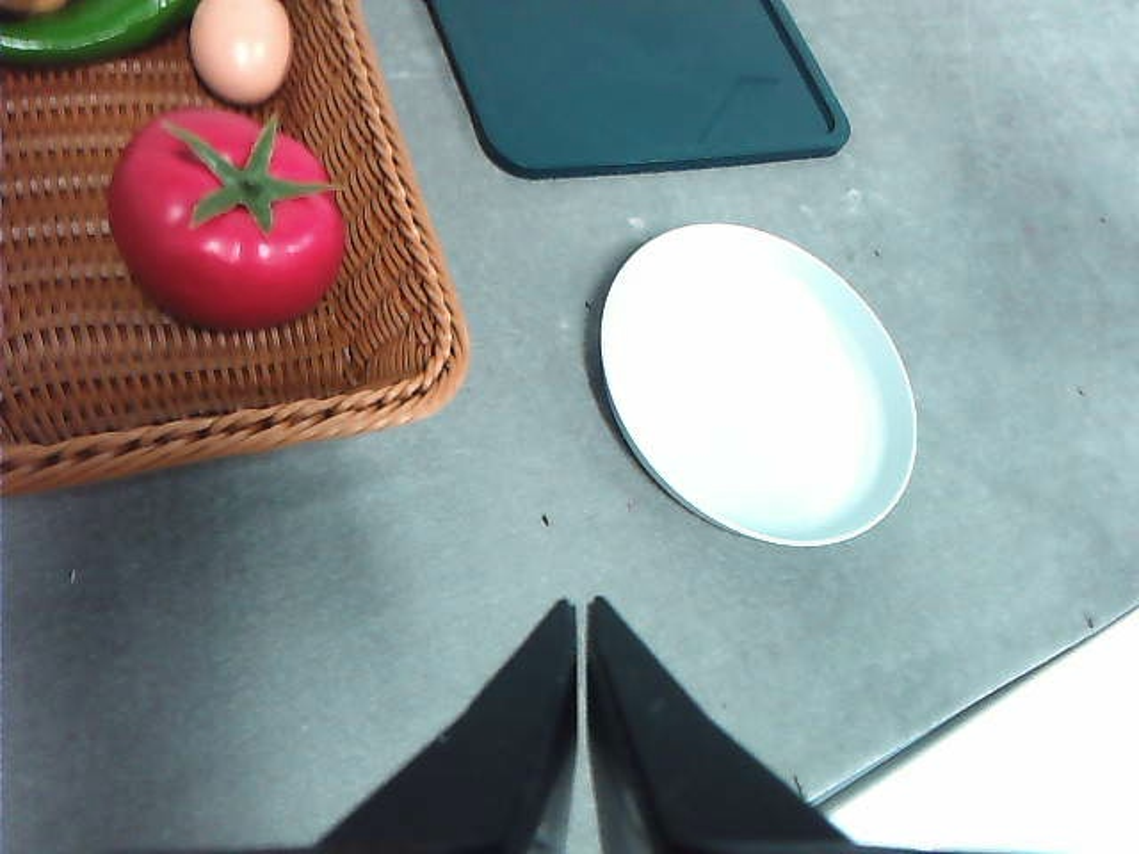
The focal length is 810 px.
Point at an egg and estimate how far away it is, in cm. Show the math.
Location: (241, 47)
Endpoints: (191, 53), (290, 53)
Apparent size = 290 − 191 = 99 px
Real size ≈ 4.2 cm
Depth = focal length × real size ÷ apparent size = 810 × 4.2 ÷ 99 = 34.4 cm
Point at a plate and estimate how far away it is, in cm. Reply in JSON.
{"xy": [755, 379], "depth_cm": 44.0}
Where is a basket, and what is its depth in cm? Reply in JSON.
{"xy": [399, 338], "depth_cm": 32.8}
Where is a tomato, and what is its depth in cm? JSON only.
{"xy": [225, 217], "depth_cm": 28.4}
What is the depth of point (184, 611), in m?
0.299
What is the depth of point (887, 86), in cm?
60.5
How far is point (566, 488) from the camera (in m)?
0.375
